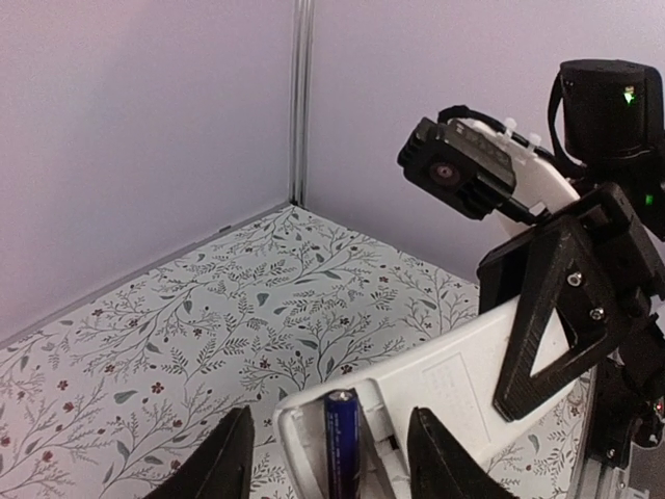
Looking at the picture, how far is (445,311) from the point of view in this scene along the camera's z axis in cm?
54.3

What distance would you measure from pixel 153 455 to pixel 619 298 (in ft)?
1.39

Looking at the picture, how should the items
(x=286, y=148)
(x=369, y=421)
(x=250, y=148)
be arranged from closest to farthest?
(x=369, y=421) → (x=250, y=148) → (x=286, y=148)

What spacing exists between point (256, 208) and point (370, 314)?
40.7 cm

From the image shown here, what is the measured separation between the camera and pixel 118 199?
52.5 cm

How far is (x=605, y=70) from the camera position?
5.61 inches

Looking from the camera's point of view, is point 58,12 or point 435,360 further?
point 58,12

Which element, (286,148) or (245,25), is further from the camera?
(286,148)

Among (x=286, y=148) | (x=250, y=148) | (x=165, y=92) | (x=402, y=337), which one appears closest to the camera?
(x=402, y=337)

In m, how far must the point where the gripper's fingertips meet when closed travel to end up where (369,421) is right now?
0.02

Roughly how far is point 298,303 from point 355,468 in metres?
0.45

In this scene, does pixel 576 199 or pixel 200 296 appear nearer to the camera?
pixel 576 199

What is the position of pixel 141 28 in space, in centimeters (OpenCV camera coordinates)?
(-29.7, -34.1, 43.6)

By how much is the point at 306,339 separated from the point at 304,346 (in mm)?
15

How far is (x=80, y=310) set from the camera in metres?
0.47

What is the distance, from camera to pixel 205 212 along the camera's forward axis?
2.265ft

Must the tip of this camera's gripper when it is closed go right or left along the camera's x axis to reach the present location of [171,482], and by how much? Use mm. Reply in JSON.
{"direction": "left", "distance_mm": 32}

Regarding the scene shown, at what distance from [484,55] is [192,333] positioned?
2.088 feet

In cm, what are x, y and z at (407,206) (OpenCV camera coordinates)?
(16.1, -7.8, 71.5)

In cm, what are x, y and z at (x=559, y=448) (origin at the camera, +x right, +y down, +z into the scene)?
(28.3, 25.2, 32.3)

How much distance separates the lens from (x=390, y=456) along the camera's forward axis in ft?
0.33

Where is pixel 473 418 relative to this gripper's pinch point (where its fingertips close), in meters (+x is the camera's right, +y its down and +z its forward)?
(0.051, 0.009, 0.016)

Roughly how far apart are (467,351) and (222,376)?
0.37 meters

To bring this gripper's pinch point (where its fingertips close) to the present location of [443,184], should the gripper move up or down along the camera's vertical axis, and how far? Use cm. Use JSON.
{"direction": "up", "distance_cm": 8.1}

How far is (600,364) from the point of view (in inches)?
16.81

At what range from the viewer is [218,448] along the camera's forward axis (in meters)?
0.07

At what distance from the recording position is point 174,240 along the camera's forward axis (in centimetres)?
64.9
